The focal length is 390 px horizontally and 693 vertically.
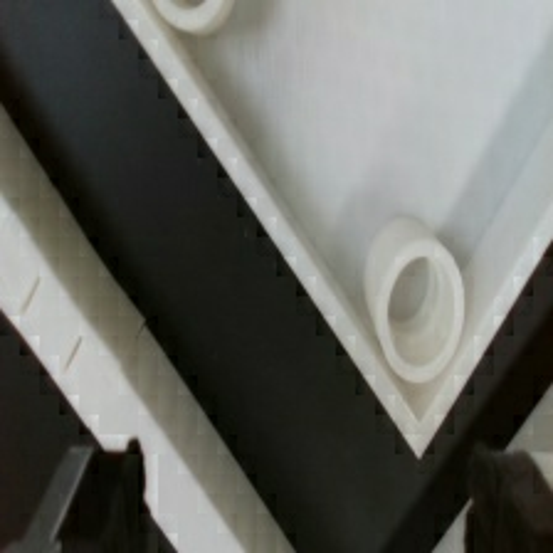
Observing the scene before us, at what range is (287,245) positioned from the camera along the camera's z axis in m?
0.147

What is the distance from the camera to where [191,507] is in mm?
166

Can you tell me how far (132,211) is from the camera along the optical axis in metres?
0.174

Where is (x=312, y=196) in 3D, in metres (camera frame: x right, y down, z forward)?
(0.014, -0.019, 0.171)

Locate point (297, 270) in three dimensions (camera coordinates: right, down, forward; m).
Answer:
(0.006, 0.000, 0.148)

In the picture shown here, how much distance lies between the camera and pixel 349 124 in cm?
16.6

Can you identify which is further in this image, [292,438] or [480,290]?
[292,438]

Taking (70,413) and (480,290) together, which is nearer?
(480,290)

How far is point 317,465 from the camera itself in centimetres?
19.3

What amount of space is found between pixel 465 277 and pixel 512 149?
0.118 feet

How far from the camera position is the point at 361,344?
5.95 inches

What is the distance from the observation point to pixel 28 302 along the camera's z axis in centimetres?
15.3

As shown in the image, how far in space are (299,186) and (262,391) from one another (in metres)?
0.058

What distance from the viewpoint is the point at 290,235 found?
0.146 metres

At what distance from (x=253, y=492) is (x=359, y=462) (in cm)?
5.3

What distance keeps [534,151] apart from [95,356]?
0.619 feet

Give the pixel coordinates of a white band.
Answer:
(124, 346)

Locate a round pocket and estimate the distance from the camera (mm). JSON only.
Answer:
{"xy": [415, 302], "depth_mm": 176}
